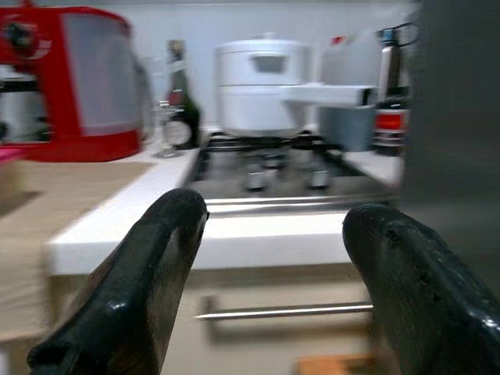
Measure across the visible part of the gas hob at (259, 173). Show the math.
True size ≈ 25.8 cm
Edges: (187, 174), (362, 173)
Apparent size = sqrt((362 - 187)^2 + (174 - 173)^2) = 175 px
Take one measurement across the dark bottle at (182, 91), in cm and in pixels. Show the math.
True size ≈ 24.4 cm
Edges: (180, 40), (185, 149)
Apparent size = sqrt((185 - 180)^2 + (149 - 40)^2) = 109 px
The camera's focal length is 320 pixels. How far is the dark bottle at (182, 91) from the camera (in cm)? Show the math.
Distance = focal length * true size / apparent size = 320 * 24.4 / 109 = 71.6 cm
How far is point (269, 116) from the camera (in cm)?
59.8
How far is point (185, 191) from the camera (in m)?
0.098
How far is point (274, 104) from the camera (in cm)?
59.0
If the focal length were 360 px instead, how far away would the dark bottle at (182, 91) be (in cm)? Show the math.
Distance = focal length * true size / apparent size = 360 * 24.4 / 109 = 80.6 cm
